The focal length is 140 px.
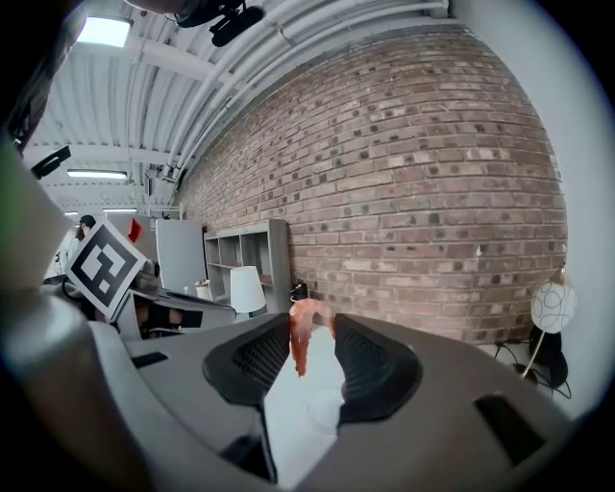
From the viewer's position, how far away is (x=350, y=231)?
0.60 metres

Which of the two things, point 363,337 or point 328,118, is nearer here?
point 363,337

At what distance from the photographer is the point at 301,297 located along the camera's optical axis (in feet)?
2.07

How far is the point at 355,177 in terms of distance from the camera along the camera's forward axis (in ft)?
1.86

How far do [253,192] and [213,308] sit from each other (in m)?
0.95

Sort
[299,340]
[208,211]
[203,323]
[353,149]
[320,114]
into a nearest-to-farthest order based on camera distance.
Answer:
1. [299,340]
2. [203,323]
3. [353,149]
4. [320,114]
5. [208,211]

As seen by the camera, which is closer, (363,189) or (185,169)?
(363,189)

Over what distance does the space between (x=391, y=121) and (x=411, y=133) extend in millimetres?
100

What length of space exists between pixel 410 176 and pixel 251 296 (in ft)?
2.56

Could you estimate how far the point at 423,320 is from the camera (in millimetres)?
450

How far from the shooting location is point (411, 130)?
16.34 inches

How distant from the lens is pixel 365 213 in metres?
0.56

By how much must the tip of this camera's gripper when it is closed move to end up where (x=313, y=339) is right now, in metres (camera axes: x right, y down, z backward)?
(0.016, 0.390, -0.493)

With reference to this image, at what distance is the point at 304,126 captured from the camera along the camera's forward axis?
67.4cm

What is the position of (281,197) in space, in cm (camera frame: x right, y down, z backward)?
(-17.5, -26.4, -79.4)

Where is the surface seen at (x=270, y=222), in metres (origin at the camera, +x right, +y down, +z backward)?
(-0.196, -0.101, -0.668)

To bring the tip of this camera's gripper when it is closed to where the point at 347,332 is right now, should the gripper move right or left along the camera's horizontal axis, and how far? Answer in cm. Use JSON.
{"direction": "right", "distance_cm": 3.2}

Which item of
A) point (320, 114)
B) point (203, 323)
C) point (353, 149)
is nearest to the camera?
point (203, 323)

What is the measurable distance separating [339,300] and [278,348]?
609mm

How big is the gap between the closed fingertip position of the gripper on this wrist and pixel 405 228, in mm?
526

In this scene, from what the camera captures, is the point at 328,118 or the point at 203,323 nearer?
the point at 203,323

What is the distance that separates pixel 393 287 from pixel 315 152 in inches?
28.05

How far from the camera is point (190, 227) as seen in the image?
128.3 cm

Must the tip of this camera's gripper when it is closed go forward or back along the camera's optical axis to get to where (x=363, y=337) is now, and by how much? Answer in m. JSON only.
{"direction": "back", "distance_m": 0.031}

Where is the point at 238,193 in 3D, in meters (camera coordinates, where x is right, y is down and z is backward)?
(-0.573, -0.394, -1.035)

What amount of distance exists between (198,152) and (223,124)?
2.714 ft

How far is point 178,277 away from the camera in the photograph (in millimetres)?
1152
